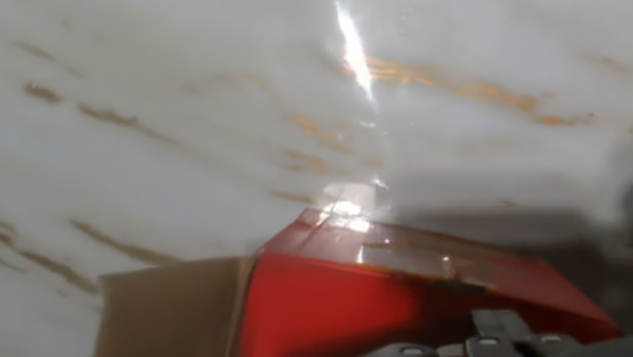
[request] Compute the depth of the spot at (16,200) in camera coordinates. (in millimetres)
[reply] 383mm
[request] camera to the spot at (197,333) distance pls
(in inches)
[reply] 8.4in
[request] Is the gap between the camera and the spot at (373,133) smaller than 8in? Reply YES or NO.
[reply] NO
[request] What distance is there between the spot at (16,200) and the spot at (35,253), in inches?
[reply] 1.1in
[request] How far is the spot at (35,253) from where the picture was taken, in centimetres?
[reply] 38.4cm
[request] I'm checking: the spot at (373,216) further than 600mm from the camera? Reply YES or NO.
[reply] NO
